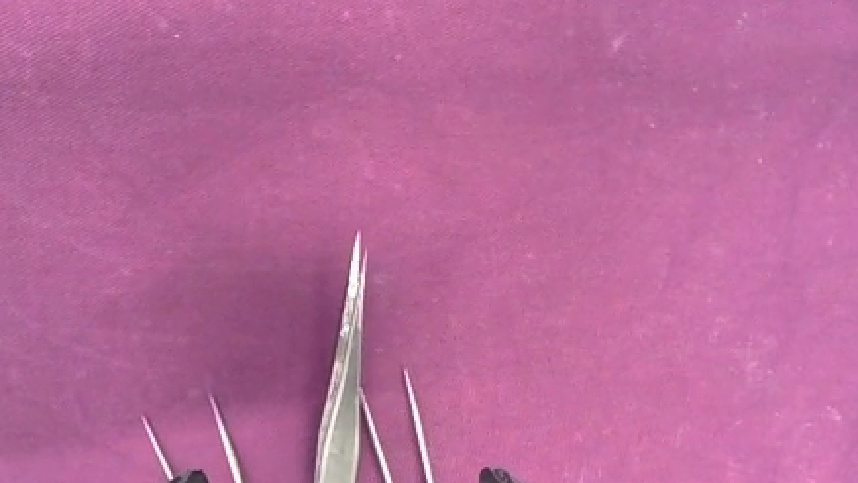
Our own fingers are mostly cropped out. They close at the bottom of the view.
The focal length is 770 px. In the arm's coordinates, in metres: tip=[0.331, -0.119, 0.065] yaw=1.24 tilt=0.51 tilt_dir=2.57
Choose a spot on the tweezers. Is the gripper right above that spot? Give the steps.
Tweezers: pixel (342, 411)
Going straight down, the gripper lands at: (327, 385)
Error right in the image ≈ 0.004 m
Error up in the image ≈ -0.007 m
Image right, in the arm's axes = (cos(yaw), sin(yaw)) = (cos(1.24), sin(1.24)) = (0.325, 0.946)
Image up, in the arm's axes = (-sin(yaw), cos(yaw)) = (-0.946, 0.325)
Move = error right * image right + error up * image up = 0.004 * (0.325, 0.946) + (-0.007) * (-0.946, 0.325) = (0.008, 0.002) m
Goal = tip + move = (0.331, -0.119) + (0.008, 0.002) = (0.339, -0.117) m
Length of the move = sqrt(0.008^2 + 0.002^2) = 0.008 m
Lined up (within 0.02 m)? 0.008 < 0.02, so yes
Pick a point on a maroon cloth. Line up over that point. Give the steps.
Maroon cloth: pixel (656, 140)
Going straight down, the gripper lands at: (327, 385)
Error right in the image ≈ 0.081 m
Error up in the image ≈ 0.060 m
Image right, in the arm's axes = (cos(yaw), sin(yaw)) = (cos(1.24), sin(1.24)) = (0.325, 0.946)
Image up, in the arm's axes = (-sin(yaw), cos(yaw)) = (-0.946, 0.325)
Move = error right * image right + error up * image up = 0.081 * (0.325, 0.946) + 0.060 * (-0.946, 0.325) = (-0.030, 0.096) m
Goal = tip + move = (0.331, -0.119) + (-0.030, 0.096) = (0.301, -0.023) m
Length of the move = sqrt((-0.030)^2 + 0.096^2) = 0.101 m
Lined up before moving (within 0.02 m)? 0.101 >= 0.02, so no
